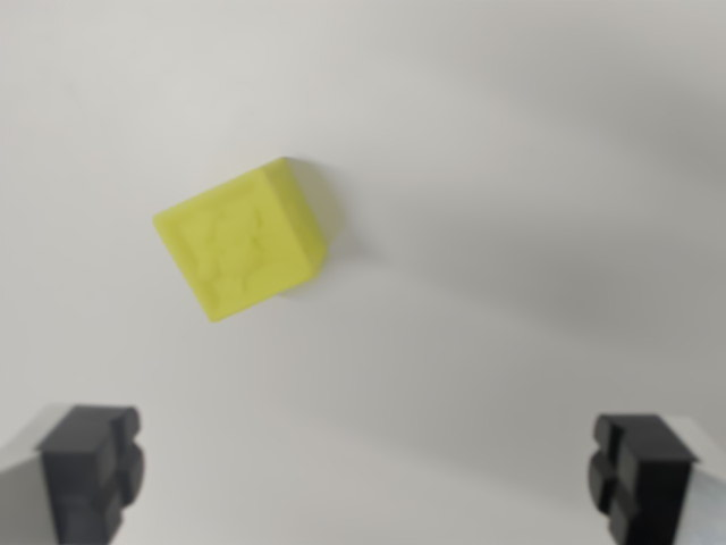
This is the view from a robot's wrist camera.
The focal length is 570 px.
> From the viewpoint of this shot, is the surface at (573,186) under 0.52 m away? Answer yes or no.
Yes.
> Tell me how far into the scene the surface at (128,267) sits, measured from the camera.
Maybe 0.312 m.
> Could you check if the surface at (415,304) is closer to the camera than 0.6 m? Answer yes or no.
Yes.
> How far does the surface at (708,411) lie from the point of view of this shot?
0.330 m from the camera.
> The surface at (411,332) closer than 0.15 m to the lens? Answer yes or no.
No.
